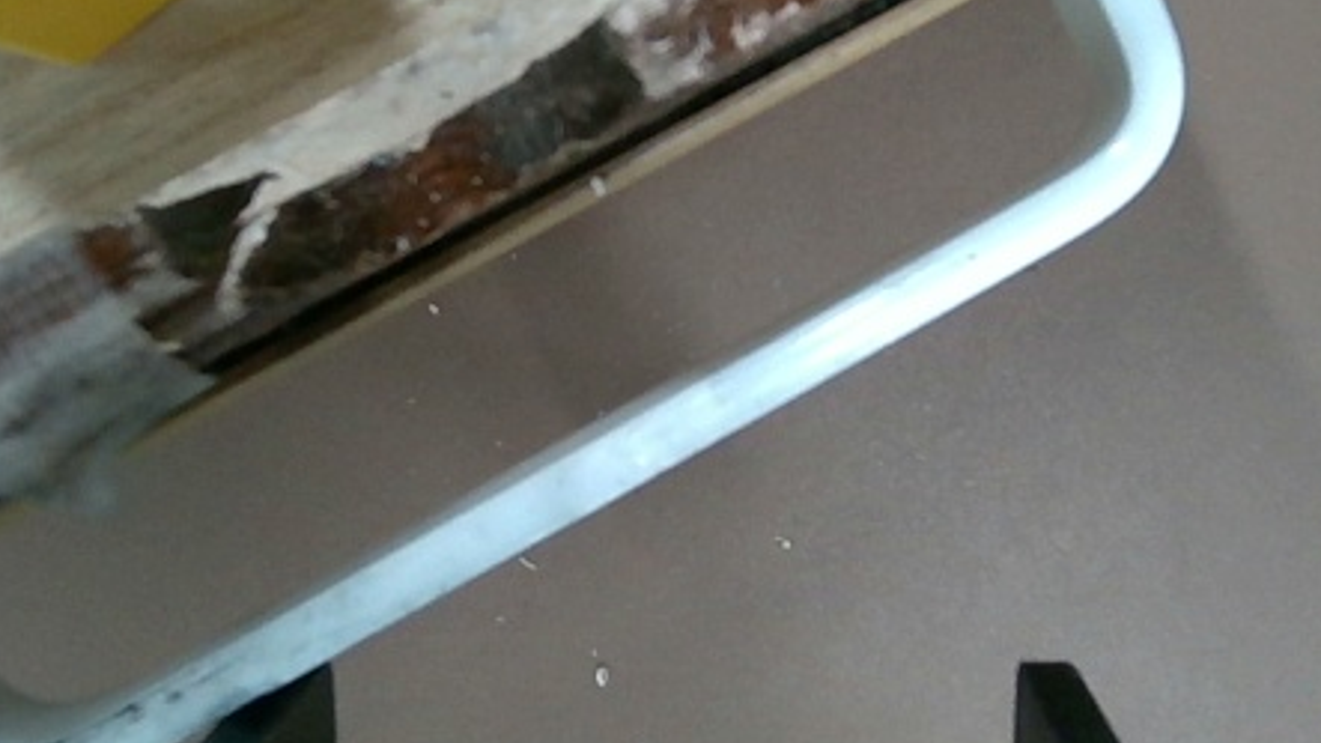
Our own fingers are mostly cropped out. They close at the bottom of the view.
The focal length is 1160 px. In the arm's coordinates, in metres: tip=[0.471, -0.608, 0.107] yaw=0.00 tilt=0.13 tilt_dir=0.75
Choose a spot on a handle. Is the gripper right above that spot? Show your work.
Handle: at (594, 458)
Spot straight below the gripper: (663, 548)
Error right in the image ~ -0.009 m
Error up in the image ~ 0.043 m
Image right, in the arm's axes = (cos(yaw), sin(yaw)) = (cos(0.00), sin(0.00)) = (1.000, 0.000)
Image up, in the arm's axes = (-sin(yaw), cos(yaw)) = (0.000, 1.000)
Move = error right * image right + error up * image up = -0.009 * (1.000, 0.000) + 0.043 * (0.000, 1.000) = (-0.009, 0.043) m
Target = tip + move = (0.471, -0.608) + (-0.009, 0.043) = (0.462, -0.565) m
Length of the move = sqrt((-0.009)**2 + 0.043**2) = 0.044 m
Lined up (within 0.02 m)? 0.044 >= 0.02, so no
